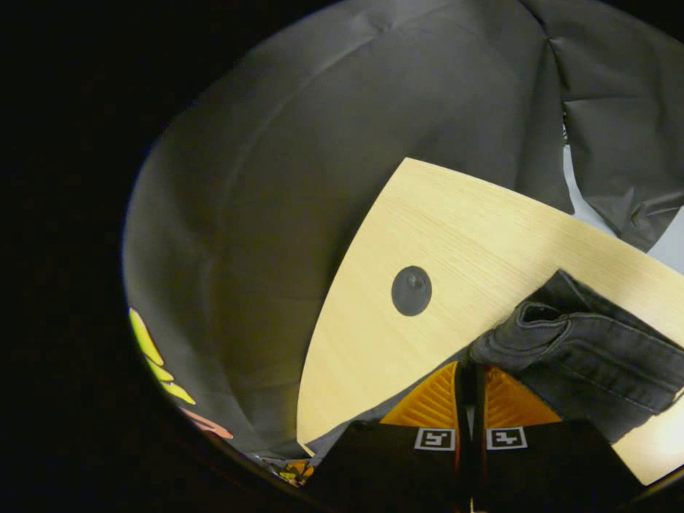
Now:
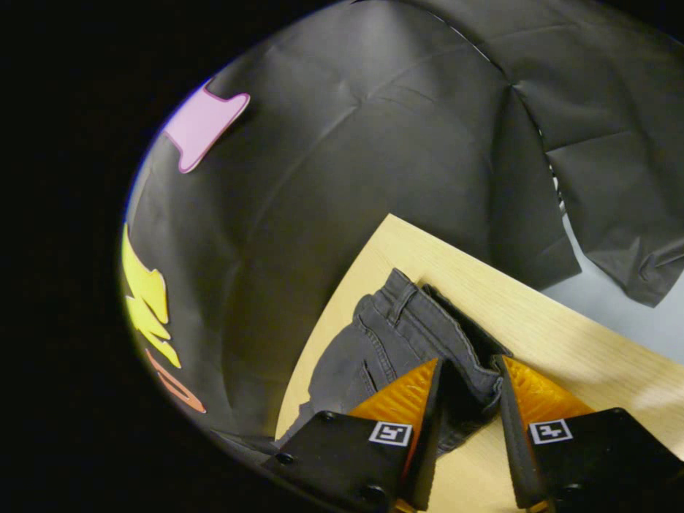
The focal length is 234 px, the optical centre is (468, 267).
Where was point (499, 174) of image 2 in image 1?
[524, 117]
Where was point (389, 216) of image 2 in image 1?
[407, 160]
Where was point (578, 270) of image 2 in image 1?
[572, 210]
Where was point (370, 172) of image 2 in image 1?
[387, 107]
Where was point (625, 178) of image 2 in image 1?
[635, 135]
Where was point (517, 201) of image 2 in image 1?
[533, 146]
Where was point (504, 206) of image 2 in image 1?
[523, 151]
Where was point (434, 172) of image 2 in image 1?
[465, 111]
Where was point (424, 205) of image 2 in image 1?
[449, 149]
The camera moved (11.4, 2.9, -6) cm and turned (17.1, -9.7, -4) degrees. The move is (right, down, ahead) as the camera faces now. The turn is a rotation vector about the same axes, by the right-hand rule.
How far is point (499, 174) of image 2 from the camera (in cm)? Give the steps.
In image 1: (524, 117)
Lens distortion: too large to triangulate
Depth ≈ 43.5 cm
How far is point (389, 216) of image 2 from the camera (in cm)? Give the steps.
In image 1: (407, 160)
Lens distortion: too large to triangulate
Depth ≈ 37.2 cm
